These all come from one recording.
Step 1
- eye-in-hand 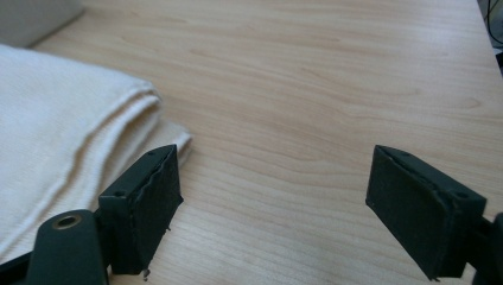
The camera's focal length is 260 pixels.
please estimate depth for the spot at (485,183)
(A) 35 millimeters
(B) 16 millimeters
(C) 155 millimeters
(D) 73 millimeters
(C)
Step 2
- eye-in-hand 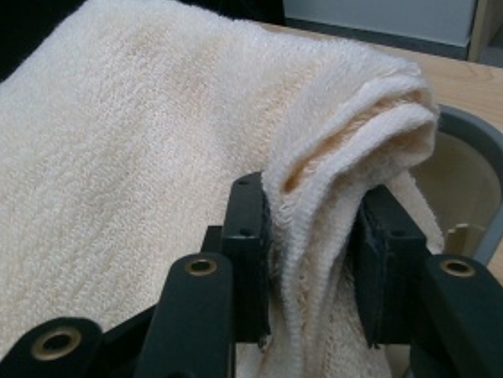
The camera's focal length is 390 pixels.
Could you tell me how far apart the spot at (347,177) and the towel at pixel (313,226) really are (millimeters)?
13 millimeters
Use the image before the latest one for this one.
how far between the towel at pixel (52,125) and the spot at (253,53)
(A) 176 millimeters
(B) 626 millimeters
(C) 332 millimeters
(A)
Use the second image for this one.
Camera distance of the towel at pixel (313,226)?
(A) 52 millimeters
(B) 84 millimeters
(B)
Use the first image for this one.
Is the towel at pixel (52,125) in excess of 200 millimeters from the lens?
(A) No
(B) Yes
(A)
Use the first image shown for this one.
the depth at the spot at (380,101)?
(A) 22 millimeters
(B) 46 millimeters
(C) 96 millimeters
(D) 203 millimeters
(D)
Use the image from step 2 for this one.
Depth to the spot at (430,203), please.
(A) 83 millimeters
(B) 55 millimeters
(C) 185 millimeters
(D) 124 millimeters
(C)
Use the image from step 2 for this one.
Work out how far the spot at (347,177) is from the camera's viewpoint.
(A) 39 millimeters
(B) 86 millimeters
(B)
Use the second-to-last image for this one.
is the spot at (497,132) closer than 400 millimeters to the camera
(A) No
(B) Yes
(B)
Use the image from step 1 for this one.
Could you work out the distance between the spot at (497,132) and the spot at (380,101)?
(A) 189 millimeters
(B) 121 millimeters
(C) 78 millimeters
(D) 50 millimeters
(C)
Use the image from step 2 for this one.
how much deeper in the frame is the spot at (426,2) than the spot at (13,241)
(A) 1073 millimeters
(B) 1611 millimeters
(A)
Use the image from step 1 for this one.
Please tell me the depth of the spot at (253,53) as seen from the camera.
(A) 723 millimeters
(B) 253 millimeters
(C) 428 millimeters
(B)
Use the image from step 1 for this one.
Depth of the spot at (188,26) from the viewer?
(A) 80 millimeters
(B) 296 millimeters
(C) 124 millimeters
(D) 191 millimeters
(B)
